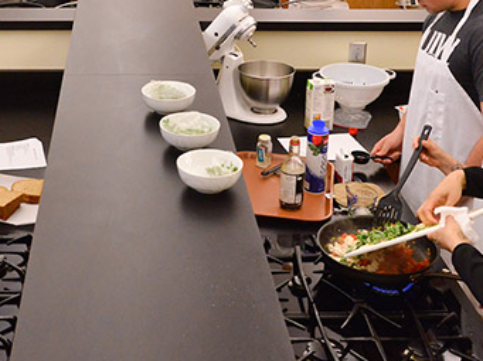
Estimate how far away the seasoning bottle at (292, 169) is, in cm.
253.1
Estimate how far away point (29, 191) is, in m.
2.660
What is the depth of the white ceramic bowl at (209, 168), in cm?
204.3
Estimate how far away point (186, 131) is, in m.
2.201
